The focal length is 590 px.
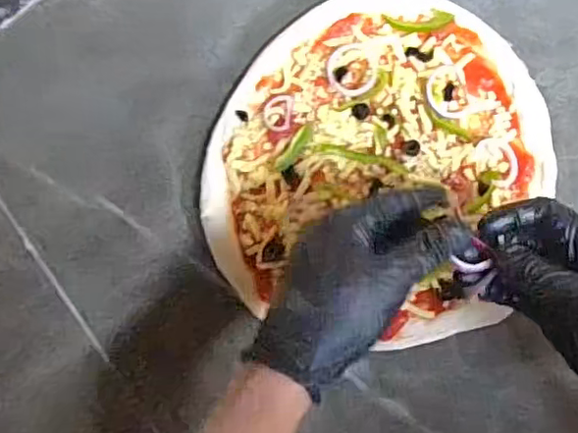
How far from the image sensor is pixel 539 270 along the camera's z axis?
0.348m

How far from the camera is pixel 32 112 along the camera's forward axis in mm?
528

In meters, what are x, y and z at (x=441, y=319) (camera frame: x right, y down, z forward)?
(0.117, 0.077, 0.452)

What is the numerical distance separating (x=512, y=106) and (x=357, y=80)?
0.413 feet

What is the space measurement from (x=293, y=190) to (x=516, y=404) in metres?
0.233

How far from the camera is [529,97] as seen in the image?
0.441 metres

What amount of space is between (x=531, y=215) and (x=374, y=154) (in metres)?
0.141

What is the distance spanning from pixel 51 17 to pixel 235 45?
0.167m

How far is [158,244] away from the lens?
1.637 feet

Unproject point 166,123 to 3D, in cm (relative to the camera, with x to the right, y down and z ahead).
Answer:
(-10.1, -8.0, 50.2)

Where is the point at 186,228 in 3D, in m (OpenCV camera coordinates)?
(-0.080, 0.007, 0.493)

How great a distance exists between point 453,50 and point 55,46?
13.53 inches

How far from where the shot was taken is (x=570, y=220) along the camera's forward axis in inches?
13.82

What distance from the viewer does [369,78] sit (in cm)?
45.9

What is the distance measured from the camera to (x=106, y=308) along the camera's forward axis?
50.4cm

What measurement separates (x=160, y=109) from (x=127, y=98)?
0.105ft

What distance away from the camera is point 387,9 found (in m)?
0.464

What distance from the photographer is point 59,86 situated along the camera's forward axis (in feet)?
1.713
